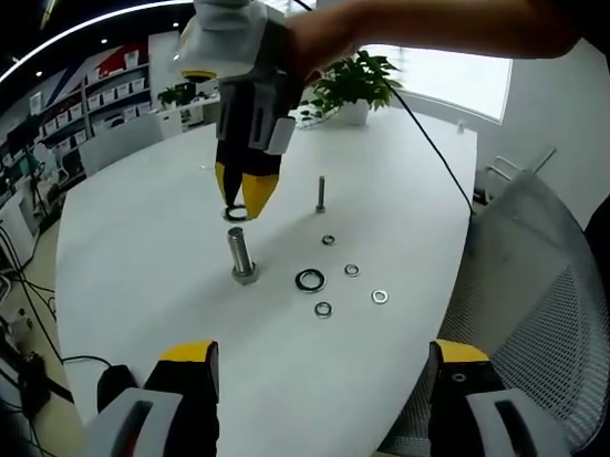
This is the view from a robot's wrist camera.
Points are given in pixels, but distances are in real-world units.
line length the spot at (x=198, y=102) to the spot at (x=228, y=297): 301.8 cm.
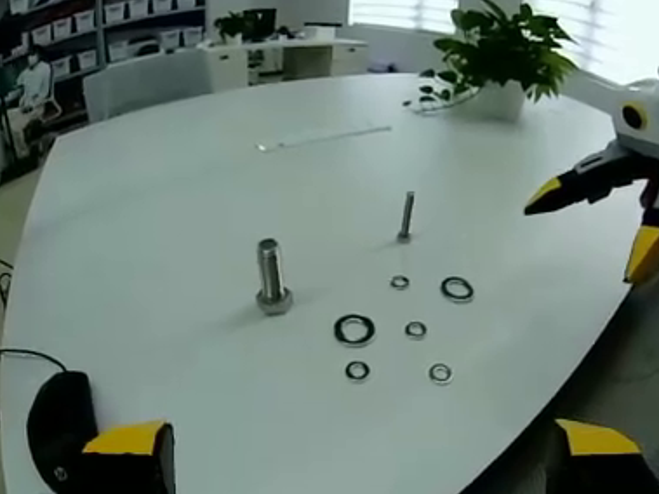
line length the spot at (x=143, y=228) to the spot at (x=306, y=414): 32.5 cm.
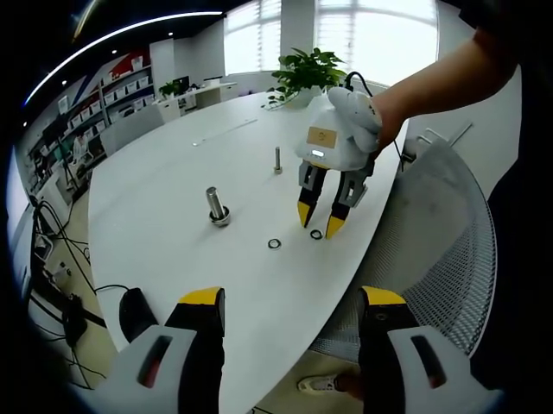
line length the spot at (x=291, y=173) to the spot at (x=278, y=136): 22.5 cm.
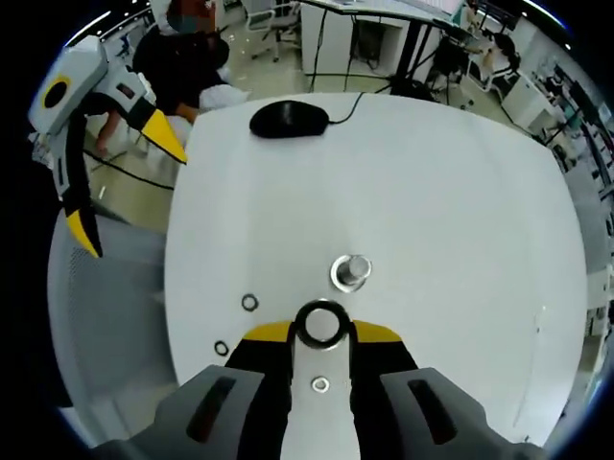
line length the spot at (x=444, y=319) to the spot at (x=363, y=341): 17.4 cm.
